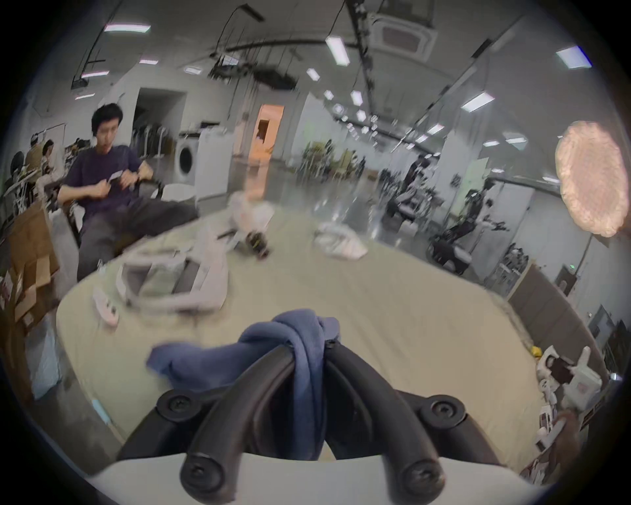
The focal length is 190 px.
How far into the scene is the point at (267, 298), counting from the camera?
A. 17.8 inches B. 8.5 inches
A
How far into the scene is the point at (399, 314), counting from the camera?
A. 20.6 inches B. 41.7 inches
A
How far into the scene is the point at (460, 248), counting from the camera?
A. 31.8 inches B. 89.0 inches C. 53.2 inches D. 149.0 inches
B
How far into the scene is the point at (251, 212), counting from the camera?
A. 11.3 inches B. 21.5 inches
B
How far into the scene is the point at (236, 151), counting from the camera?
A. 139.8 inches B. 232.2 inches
B
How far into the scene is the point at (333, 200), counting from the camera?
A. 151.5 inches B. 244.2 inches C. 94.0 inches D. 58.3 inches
A
